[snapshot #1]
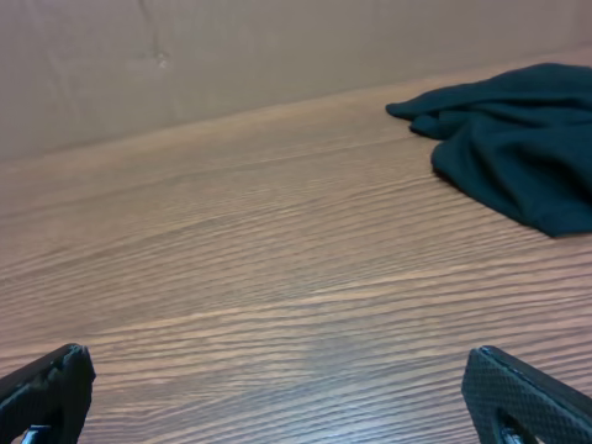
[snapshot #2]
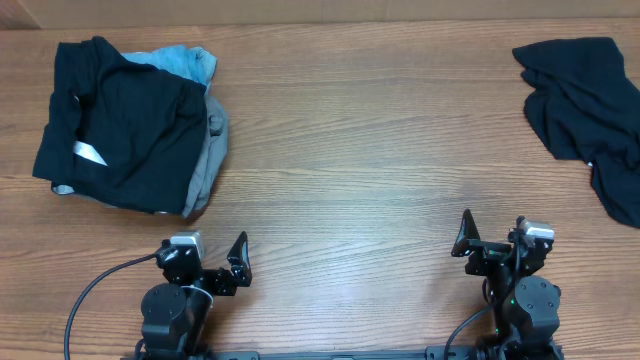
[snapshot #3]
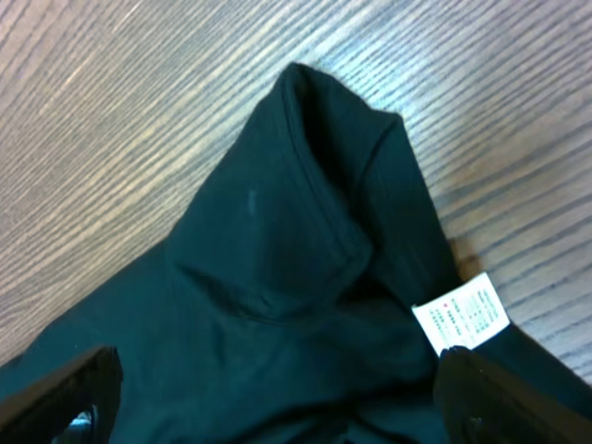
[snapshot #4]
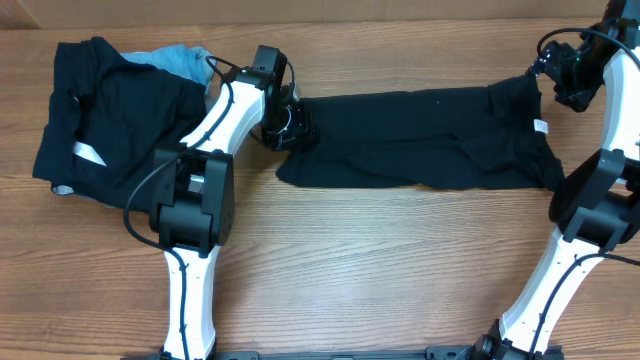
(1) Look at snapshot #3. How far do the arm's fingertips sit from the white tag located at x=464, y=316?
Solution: 118 mm.
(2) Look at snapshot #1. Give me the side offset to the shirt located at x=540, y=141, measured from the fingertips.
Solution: Right: 210 mm.
